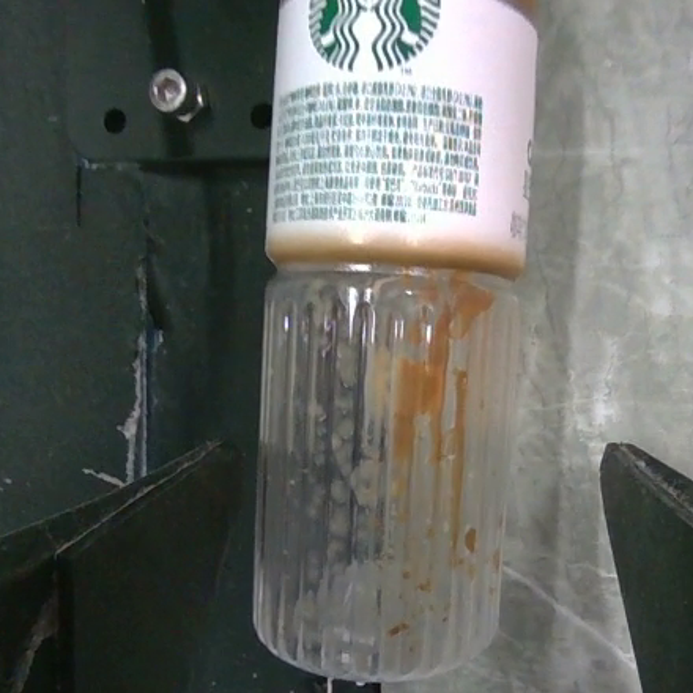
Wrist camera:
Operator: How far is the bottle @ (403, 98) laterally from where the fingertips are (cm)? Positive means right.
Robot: -0.2
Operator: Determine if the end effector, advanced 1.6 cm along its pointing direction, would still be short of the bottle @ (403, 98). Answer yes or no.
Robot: Yes.
